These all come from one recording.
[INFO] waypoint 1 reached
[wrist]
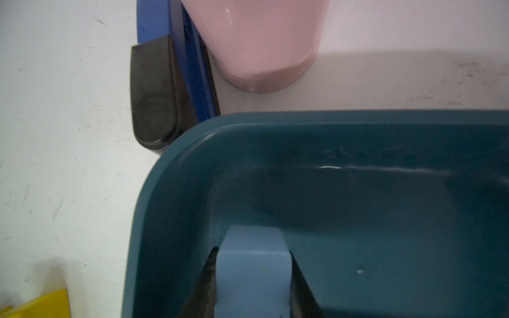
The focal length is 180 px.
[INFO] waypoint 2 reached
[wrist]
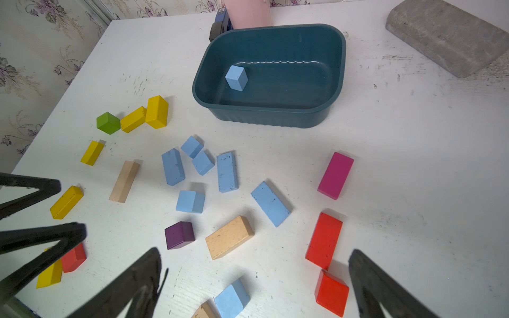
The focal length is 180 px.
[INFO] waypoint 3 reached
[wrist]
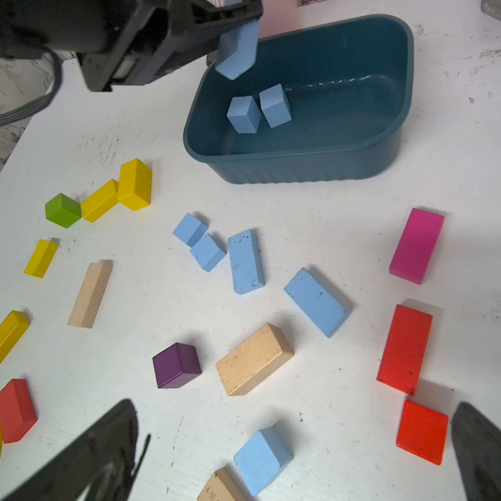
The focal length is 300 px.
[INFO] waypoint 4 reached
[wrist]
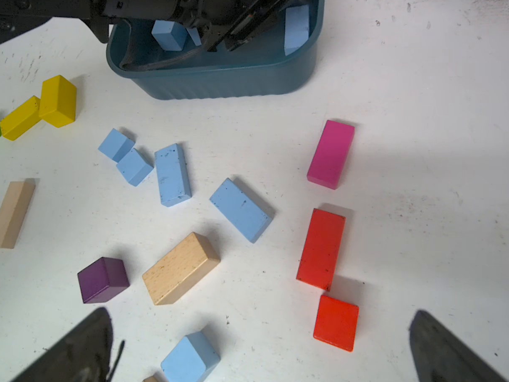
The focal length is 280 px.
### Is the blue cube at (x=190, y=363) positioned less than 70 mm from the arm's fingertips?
no

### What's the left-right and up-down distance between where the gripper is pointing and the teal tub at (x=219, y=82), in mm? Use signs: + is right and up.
[-48, 25]

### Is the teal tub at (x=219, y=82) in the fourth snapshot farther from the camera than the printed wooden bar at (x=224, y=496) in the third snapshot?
yes

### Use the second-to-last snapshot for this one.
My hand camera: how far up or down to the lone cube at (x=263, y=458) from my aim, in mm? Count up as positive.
-149

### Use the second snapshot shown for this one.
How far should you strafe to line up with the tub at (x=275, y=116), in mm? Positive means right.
29

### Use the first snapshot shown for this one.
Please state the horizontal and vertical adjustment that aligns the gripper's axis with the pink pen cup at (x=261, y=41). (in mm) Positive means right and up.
[2, 97]

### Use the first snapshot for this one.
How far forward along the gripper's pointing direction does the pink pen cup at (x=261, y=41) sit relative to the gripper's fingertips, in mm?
49

